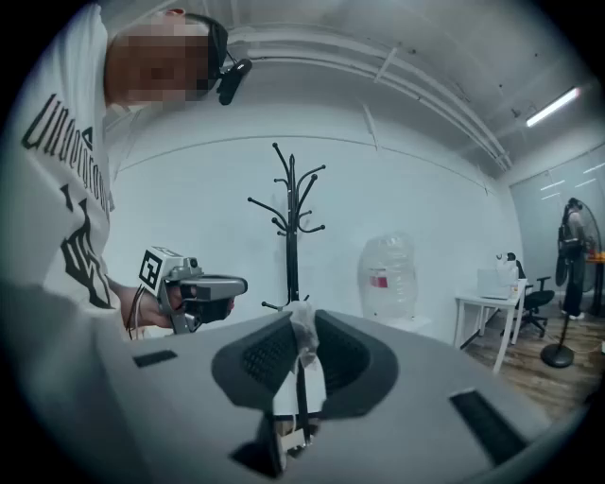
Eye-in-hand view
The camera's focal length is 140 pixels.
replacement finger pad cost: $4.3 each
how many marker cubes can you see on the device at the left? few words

Just one

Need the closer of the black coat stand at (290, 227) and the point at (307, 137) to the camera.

Between the black coat stand at (290, 227) and the point at (307, 137), the one closer to the camera is the black coat stand at (290, 227).

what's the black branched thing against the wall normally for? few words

Hanging coats and hats

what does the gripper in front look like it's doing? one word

Grasping

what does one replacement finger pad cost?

One replacement finger pad costs $4.3.

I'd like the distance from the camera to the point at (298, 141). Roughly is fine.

The estimated depth of the point at (298, 141) from the camera is 950 millimetres.

